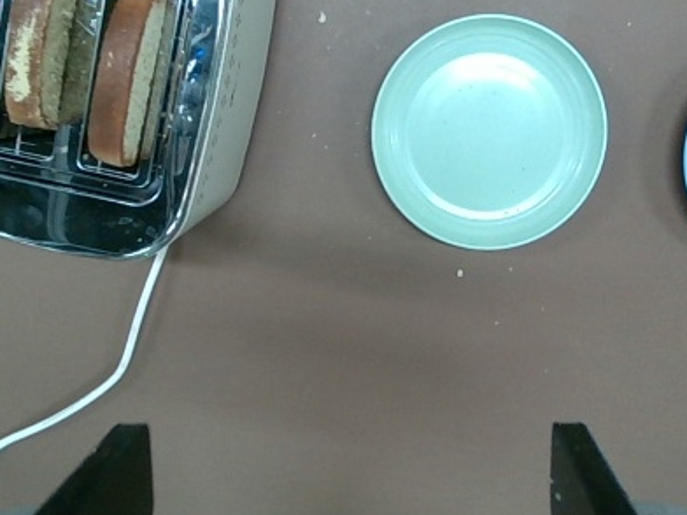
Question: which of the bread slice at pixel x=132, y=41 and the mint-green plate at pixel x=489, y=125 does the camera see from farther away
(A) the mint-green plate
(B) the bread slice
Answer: (A) the mint-green plate

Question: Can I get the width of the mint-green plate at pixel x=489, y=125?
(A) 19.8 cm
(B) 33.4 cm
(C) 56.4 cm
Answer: (A) 19.8 cm

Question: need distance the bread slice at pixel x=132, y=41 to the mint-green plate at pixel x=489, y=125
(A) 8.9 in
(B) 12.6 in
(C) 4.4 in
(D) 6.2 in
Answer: (B) 12.6 in

